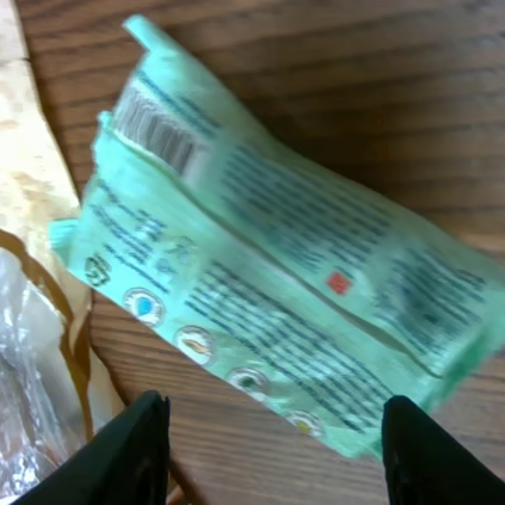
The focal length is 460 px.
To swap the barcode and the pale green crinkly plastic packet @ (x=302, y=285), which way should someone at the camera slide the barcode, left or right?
right
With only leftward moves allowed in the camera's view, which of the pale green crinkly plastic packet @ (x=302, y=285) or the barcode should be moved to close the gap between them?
the pale green crinkly plastic packet
